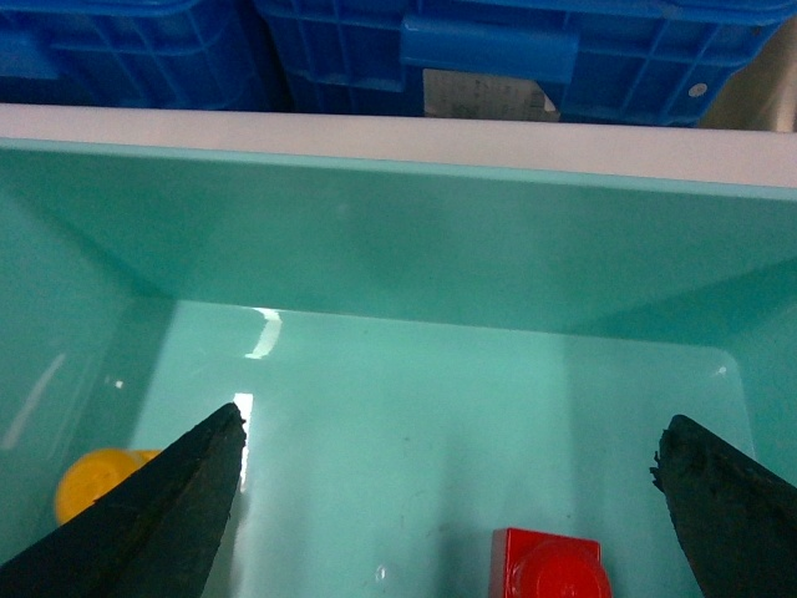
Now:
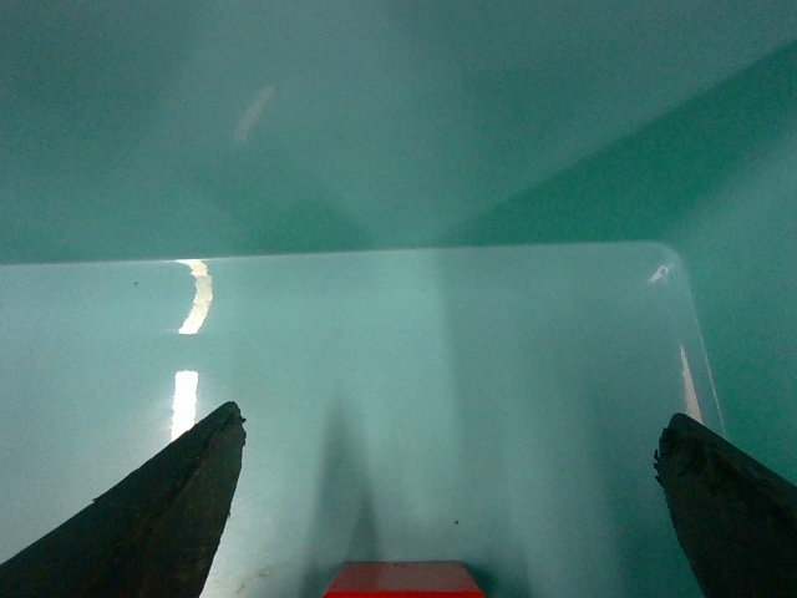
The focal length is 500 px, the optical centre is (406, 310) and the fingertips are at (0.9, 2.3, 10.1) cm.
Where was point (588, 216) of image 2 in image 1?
[671, 328]
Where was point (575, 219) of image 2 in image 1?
[662, 329]
